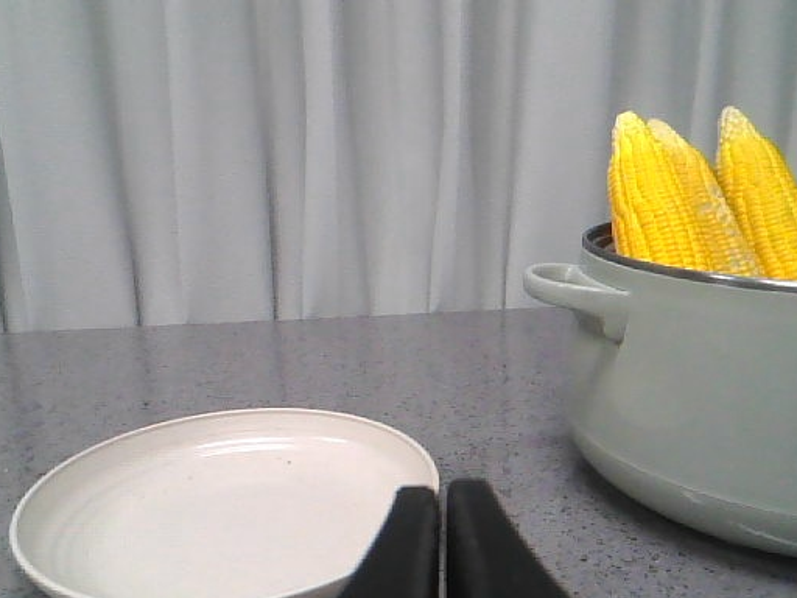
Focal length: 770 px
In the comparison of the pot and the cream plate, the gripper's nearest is the pot.
